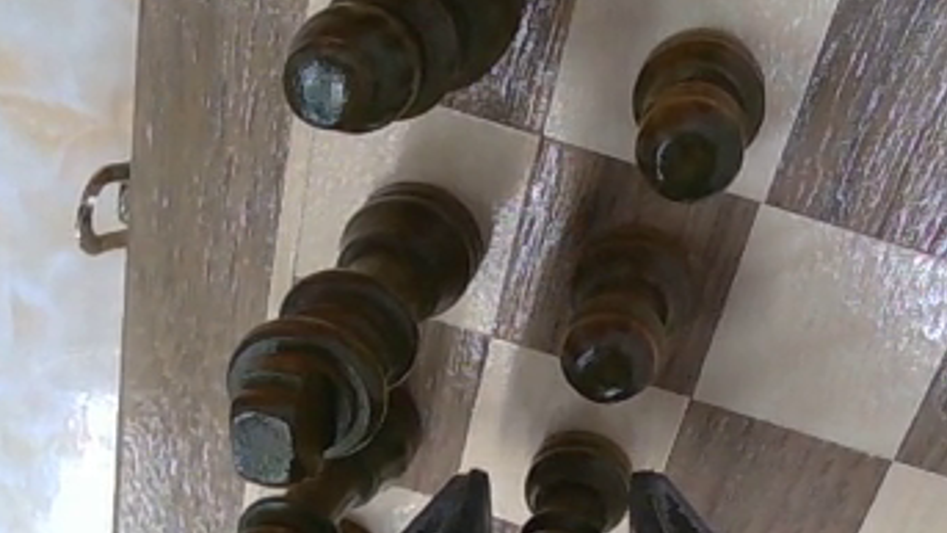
The along-axis distance from the fingertips to the dark brown pawn seen at 702,89 works out to 0.6 in.
With the gripper as reference, the dark brown pawn seen at 702,89 sits to the right.
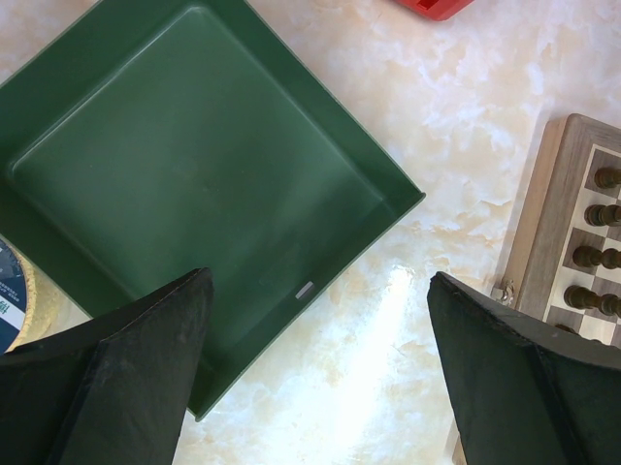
The along-axis distance from the fingertips to the green tray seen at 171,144 works out to 5.2 in.
With the gripper as reference, the green tray sits to the left.
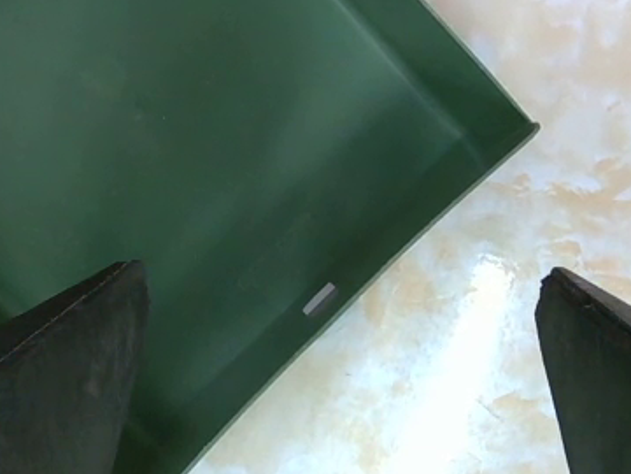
The along-axis distance from the fingertips to the green tray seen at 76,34 works out to 5.2 in.
With the gripper as reference, the green tray sits to the left.
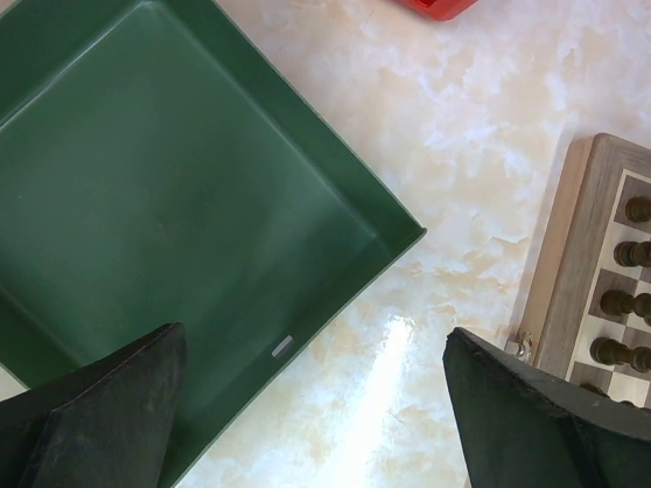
The along-axis distance from the fingertips to the green tray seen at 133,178 works out to 5.0 in.
With the gripper as reference, the green tray sits to the left.
